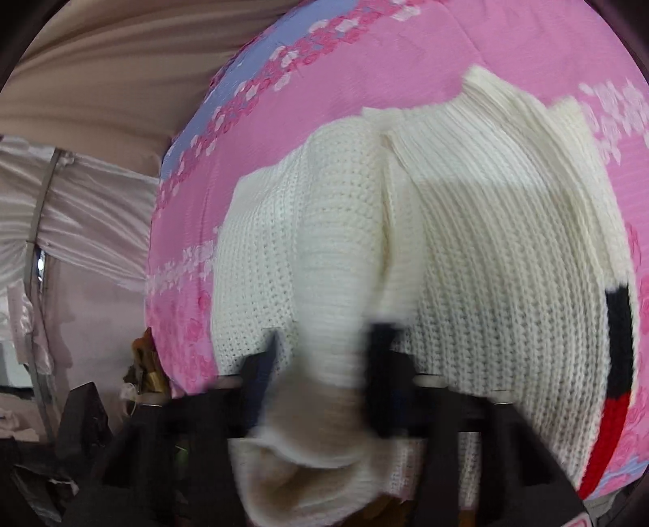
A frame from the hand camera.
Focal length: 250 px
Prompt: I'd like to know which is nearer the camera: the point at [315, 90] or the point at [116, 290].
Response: the point at [315, 90]

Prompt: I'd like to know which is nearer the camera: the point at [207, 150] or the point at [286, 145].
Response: the point at [286, 145]

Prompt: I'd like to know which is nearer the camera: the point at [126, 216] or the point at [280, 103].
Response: the point at [280, 103]

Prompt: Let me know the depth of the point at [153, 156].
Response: 25.0 inches

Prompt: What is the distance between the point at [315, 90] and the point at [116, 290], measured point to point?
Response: 31.0 inches

